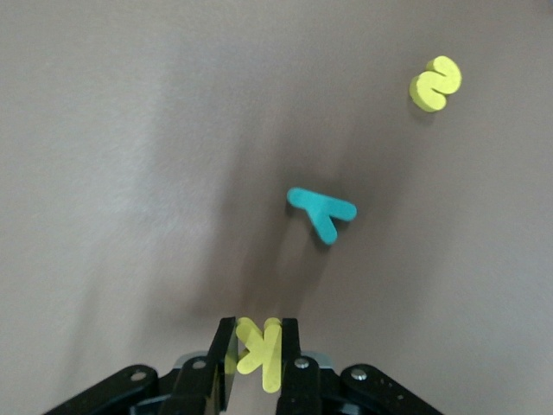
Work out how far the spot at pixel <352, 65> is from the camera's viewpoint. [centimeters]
The depth is 16.5 centimeters.

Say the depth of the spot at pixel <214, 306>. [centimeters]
Roughly 16.9 centimeters from the viewpoint.

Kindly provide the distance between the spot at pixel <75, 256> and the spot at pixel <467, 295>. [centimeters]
It's about 20.7 centimeters.

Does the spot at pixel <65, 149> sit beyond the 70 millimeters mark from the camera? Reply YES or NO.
YES

